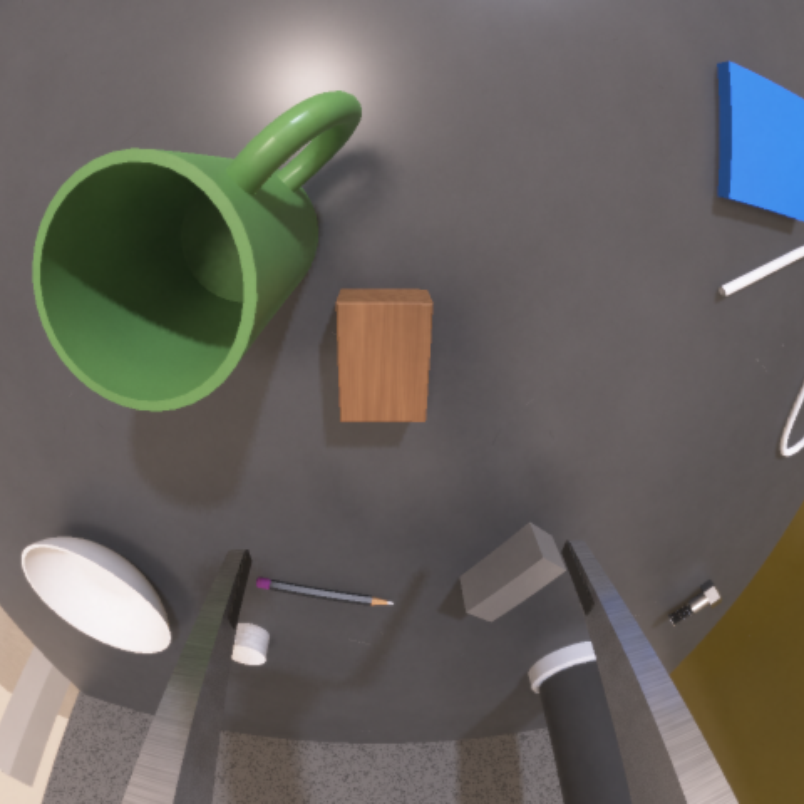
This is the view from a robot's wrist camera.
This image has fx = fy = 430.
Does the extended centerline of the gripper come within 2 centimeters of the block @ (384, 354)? no
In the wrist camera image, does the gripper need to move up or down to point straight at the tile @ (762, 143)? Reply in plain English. Move the hand up.
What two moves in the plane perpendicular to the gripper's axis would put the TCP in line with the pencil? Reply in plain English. 5.5 centimeters to the left and 14.1 centimeters down, then it's aligned.
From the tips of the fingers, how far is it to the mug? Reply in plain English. I'd put it at 15.3 centimeters.
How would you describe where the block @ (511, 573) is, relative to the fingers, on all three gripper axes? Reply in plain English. You'd move 6.9 centimeters to the right, 10.0 centimeters down and 6.2 centimeters forward.
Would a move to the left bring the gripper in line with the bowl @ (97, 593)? yes
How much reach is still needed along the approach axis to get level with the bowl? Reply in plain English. 8.1 centimeters more.
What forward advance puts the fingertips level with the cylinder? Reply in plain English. About 6.7 centimeters, forward only.
